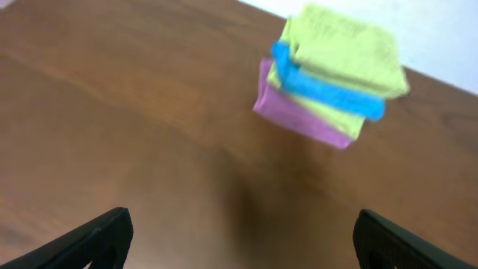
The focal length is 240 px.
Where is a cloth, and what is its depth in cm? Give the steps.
Location: (357, 103)
Endpoints: (276, 61), (376, 120)
Size in pixels = sqrt((376 - 276)**2 + (120 - 61)**2) = 116 px
Real size ~ 16.5 cm
Distance from the camera = focal length * real size / size in pixels = 240 * 16.5 / 116 = 34.1 cm
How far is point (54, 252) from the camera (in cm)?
6.0
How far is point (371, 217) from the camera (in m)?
0.084
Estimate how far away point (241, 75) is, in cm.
42.9
